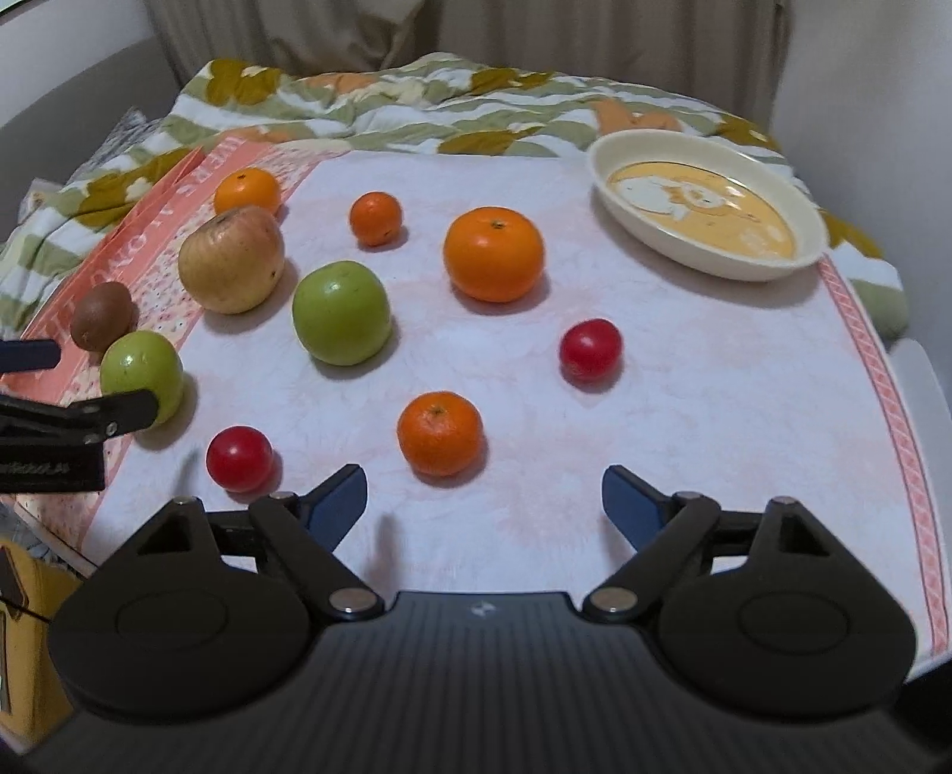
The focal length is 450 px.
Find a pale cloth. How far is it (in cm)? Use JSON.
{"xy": [683, 417], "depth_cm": 20.6}
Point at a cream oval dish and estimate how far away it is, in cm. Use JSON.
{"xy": [708, 211], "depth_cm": 31.2}
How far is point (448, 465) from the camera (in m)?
0.179
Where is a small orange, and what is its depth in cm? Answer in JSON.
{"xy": [440, 432], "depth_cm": 17.6}
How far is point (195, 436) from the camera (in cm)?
20.6
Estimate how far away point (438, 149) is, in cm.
75.4
